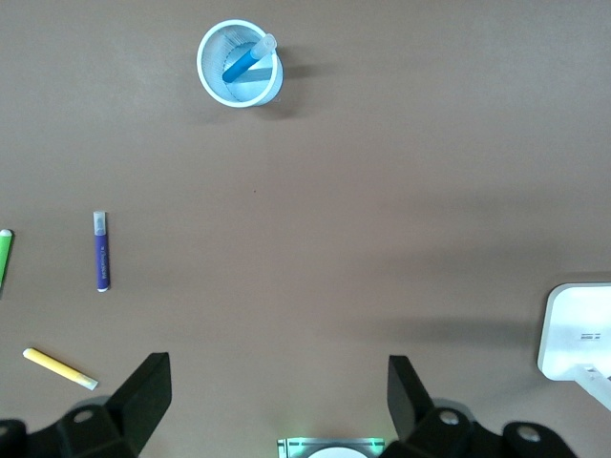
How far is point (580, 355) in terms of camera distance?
57.8 cm

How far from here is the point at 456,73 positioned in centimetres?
48.5

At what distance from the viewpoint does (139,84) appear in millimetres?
507

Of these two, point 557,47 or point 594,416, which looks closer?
point 557,47

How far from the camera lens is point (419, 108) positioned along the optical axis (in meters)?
0.500

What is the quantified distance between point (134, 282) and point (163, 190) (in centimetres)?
16.6

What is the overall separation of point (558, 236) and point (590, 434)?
38.2cm

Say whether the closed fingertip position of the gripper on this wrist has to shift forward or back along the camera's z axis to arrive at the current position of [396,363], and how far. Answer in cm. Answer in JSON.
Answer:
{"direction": "back", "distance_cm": 2.6}

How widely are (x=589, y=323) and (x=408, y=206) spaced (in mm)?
339

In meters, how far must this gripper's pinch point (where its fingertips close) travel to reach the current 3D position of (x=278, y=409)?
0.557

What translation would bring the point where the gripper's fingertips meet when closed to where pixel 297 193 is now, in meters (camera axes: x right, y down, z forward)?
(-0.005, -0.114, 0.377)

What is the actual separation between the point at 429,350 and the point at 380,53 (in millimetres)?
460

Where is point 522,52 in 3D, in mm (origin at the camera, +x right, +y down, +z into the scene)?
(278, -231, 474)

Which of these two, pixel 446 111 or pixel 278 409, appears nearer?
pixel 446 111

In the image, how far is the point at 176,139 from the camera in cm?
52.6

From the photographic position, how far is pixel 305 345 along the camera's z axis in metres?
0.614

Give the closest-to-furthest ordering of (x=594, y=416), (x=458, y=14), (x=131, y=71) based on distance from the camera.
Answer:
(x=458, y=14) → (x=131, y=71) → (x=594, y=416)

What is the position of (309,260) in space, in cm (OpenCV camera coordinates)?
(0.3, 4.7, 57.0)

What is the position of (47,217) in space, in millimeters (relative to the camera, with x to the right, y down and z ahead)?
(-404, -21, 568)

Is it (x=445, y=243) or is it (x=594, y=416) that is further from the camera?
(x=594, y=416)

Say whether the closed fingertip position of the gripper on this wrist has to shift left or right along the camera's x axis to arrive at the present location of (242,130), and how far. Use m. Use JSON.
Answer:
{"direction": "left", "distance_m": 0.082}

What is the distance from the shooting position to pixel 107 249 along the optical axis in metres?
0.579

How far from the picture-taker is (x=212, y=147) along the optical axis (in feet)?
1.729

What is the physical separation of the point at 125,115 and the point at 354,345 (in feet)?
1.626

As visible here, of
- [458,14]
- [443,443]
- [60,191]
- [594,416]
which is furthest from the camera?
[594,416]

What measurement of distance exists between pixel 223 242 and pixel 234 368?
229mm

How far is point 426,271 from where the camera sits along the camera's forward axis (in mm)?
567
